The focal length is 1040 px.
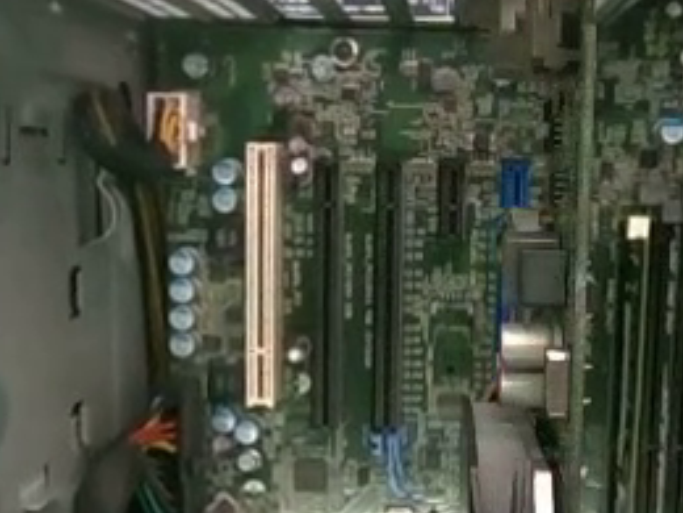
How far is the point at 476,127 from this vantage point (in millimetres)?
342

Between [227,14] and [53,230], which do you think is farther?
[227,14]

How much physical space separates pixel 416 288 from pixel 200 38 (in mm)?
108

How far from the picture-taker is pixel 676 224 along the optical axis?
1.074 feet

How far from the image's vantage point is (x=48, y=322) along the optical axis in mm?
282

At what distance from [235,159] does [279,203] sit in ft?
0.071

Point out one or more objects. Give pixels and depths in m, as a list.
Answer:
- motherboard (421,161): 0.344 m

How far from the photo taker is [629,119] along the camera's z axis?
0.335 m

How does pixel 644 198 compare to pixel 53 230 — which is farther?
pixel 644 198

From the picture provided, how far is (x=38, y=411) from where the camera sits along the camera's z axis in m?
0.277

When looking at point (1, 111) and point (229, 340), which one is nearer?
point (1, 111)

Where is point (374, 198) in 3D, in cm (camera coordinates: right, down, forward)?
(1.2, -1.9, 34.6)

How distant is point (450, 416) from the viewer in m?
0.349

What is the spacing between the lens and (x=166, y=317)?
35.8cm

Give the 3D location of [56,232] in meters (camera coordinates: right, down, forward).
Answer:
(-0.075, -0.006, 0.288)

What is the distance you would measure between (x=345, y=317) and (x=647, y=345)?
102 millimetres

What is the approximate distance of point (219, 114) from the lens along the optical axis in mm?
351

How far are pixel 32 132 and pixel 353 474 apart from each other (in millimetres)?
157
